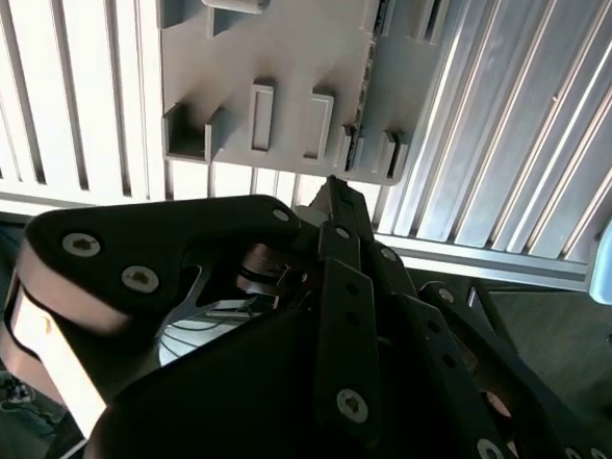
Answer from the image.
> Who's closer to the camera, pixel (29, 56) or pixel (383, 291)? Format: JSON
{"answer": "pixel (383, 291)"}
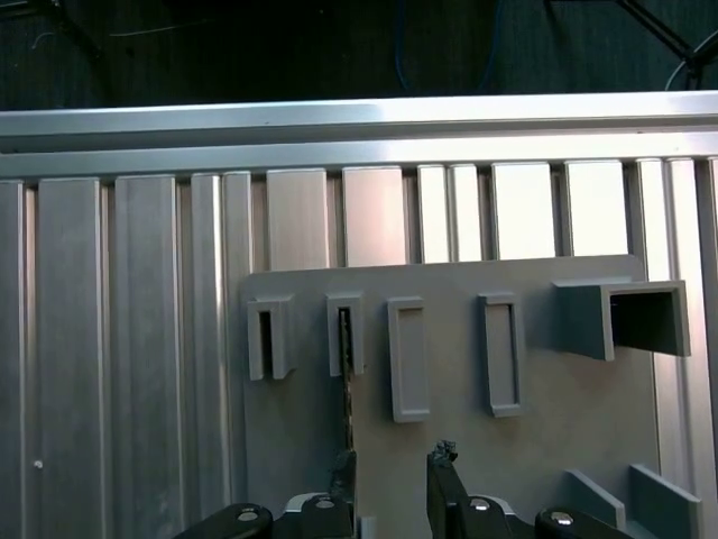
> Who's closer to the camera, pixel (579, 26) or pixel (293, 482)? Format: JSON
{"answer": "pixel (293, 482)"}
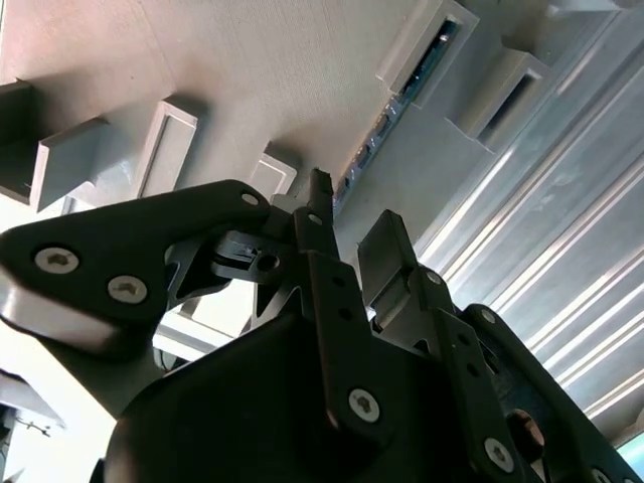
> Who's closer to the camera, pixel (23, 272) or pixel (222, 274)? Format: JSON
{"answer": "pixel (23, 272)"}
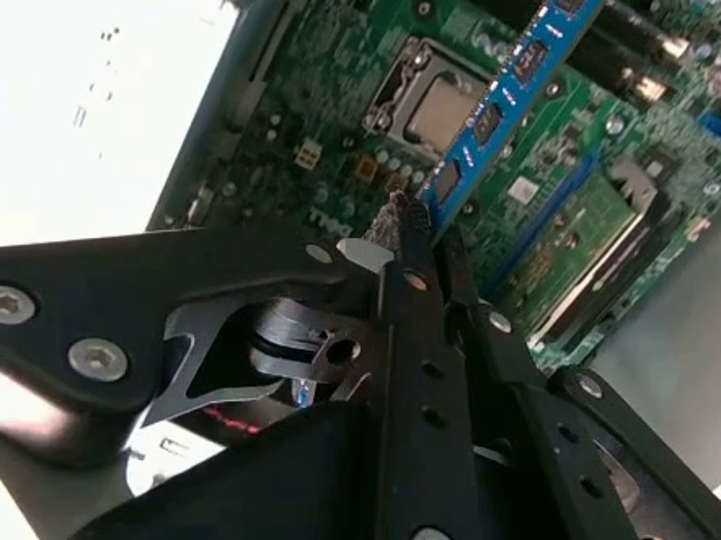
> Who's closer to the camera, pixel (247, 460) or pixel (212, 17)? Format: JSON
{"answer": "pixel (247, 460)"}
